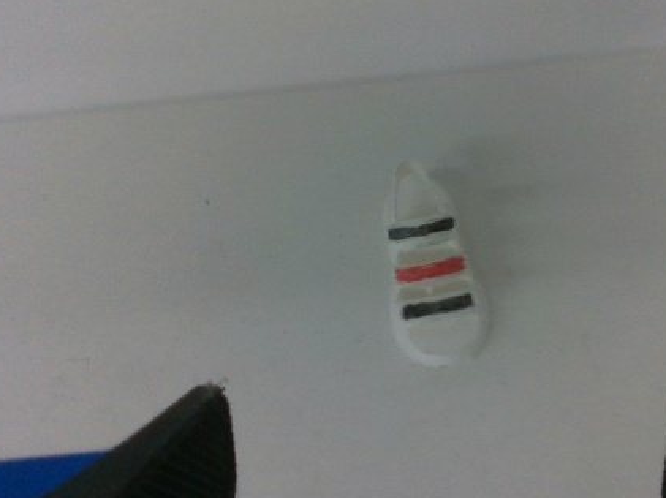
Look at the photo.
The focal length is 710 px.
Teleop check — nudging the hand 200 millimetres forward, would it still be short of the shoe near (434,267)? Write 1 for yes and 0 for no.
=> 1
